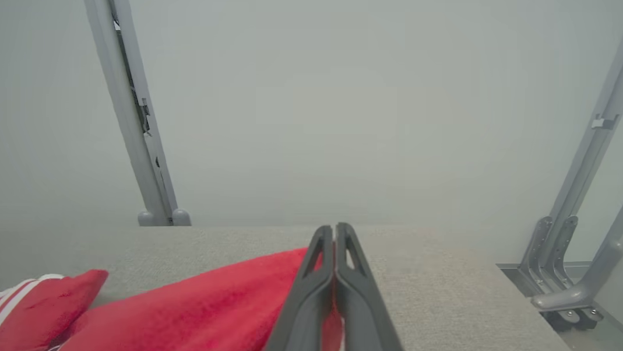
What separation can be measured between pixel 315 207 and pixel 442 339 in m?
0.503

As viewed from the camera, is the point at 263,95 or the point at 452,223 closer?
the point at 263,95

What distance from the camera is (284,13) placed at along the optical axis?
0.571 metres

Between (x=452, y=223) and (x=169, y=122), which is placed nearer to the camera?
(x=169, y=122)

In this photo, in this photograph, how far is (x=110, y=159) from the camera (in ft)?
2.204

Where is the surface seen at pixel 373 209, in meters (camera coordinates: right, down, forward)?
(0.156, 0.087, 0.719)

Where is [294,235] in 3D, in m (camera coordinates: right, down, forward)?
(-0.024, 0.085, 0.402)

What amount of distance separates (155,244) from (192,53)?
15.58 inches

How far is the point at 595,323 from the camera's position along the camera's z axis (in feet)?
2.010

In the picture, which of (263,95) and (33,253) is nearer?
(33,253)

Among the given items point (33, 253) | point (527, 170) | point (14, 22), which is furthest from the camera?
point (527, 170)

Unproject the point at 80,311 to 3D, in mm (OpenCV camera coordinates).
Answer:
(-175, 102, 213)

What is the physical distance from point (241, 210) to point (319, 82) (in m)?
0.356

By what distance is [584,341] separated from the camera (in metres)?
0.614

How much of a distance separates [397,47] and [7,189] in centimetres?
93.8

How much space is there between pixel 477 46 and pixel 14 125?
3.211 feet

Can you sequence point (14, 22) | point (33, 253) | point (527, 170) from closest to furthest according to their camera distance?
point (33, 253) < point (14, 22) < point (527, 170)

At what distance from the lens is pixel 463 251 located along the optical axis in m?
0.376

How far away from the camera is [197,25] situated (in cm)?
58.3

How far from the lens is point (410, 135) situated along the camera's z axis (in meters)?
0.646

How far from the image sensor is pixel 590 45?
56.6 centimetres

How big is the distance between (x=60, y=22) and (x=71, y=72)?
0.088 meters

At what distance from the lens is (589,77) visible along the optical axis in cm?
58.8
